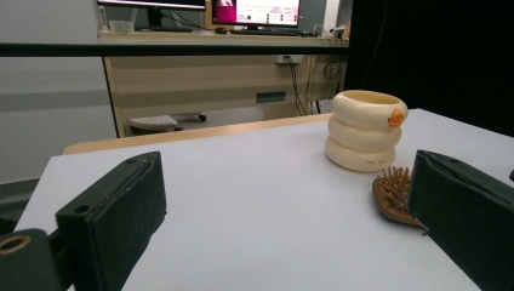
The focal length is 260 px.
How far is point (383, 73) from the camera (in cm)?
149.4
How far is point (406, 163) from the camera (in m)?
0.407
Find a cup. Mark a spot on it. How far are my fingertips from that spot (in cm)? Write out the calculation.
Where the fingertips would meet: at (280, 162), depth ≈ 11.4 cm
Cup: at (361, 130), depth ≈ 34.9 cm
Ahead = object depth - fingertip depth = 34.9 - 11.4 = 23.5 cm
Right of the fingertips ≈ 12.9 cm
Down from the fingertips ≈ -2.8 cm
Total distance = √(ahead² + right² + down²) = √(23.5² + 12.9² + (-2.8)²) = 27.0 cm
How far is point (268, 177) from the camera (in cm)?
35.3
